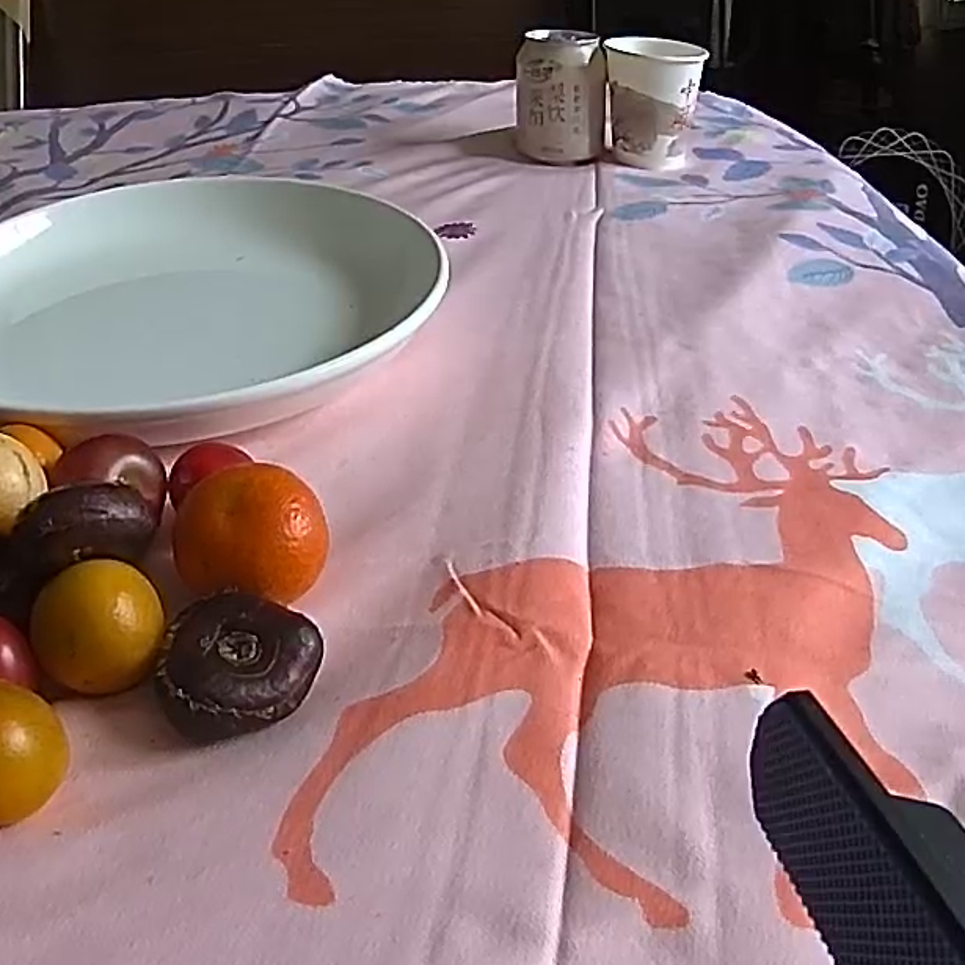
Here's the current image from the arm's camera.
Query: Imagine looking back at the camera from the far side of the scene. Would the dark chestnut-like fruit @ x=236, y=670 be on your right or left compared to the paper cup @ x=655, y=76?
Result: Right
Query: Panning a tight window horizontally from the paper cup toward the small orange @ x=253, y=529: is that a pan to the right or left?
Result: Left
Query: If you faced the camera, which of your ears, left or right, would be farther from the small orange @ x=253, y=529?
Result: Left
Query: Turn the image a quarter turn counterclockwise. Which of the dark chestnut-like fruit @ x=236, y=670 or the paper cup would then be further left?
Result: The paper cup
